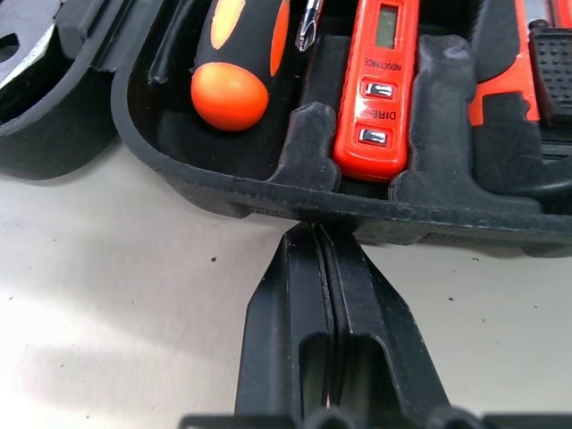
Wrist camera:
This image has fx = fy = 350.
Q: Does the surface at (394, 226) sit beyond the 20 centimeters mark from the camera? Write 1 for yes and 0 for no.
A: 0
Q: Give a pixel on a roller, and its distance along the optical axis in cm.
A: This image doesn't seem to have a roller in it.
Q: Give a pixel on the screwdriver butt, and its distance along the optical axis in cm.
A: (231, 95), 9.3 centimeters
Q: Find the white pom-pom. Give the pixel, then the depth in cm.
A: I'd need a view that shows the white pom-pom, and this one doesn't.
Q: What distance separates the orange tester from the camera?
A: ~9.2 centimeters
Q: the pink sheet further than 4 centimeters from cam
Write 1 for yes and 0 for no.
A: I don't see a pink sheet.
